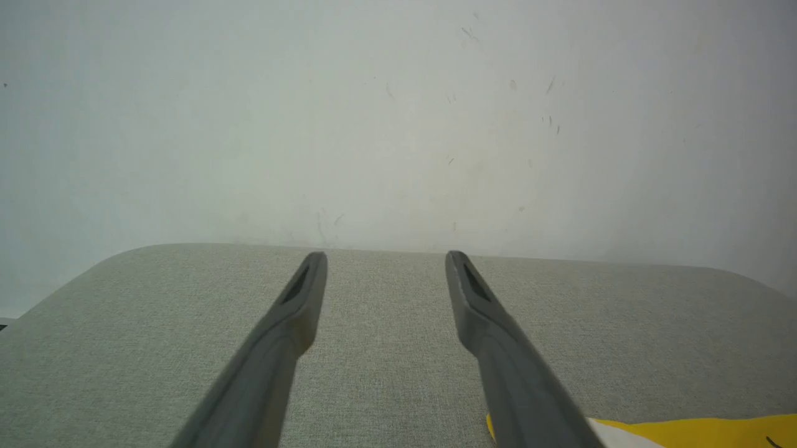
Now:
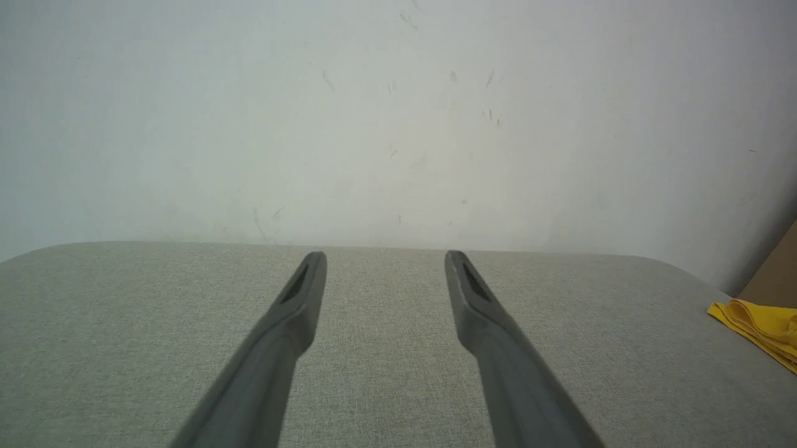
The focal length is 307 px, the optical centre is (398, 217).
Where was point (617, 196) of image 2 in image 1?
[685, 204]
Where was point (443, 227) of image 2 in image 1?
[497, 235]
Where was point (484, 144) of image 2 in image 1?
[542, 152]
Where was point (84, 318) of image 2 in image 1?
[185, 310]
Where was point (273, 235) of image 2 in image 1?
[334, 240]
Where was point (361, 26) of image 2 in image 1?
[423, 41]
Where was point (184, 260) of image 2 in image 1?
[263, 261]
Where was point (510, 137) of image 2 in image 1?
[570, 144]
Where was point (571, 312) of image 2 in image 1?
[644, 324]
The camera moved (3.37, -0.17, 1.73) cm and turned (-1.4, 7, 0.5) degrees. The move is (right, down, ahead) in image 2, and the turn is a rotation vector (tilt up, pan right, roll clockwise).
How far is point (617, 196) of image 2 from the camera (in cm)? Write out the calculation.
In image 1: (685, 204)
Lens distortion: too large to triangulate
Estimated depth ≈ 65.2 cm
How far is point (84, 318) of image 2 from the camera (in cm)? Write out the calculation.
In image 1: (185, 310)
Lens distortion: too large to triangulate
Estimated depth ≈ 26.2 cm
